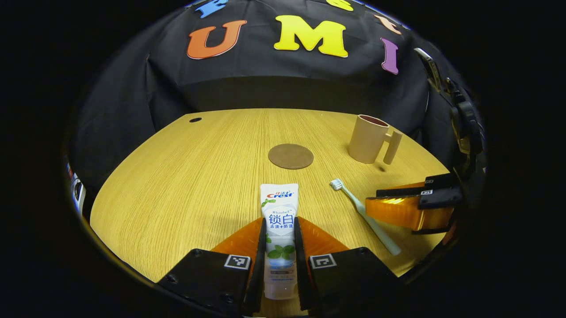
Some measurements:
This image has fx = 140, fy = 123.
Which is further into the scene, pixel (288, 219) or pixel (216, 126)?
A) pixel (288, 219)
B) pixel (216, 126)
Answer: B
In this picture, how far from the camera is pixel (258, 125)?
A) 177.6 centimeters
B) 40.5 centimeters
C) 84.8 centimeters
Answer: B
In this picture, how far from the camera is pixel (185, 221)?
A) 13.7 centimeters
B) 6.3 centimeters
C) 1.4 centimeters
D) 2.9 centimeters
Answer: A
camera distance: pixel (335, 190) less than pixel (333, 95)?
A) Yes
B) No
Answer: A
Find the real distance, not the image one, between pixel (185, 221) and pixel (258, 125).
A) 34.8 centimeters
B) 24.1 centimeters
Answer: A
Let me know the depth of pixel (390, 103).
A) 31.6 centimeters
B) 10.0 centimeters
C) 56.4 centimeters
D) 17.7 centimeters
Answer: C
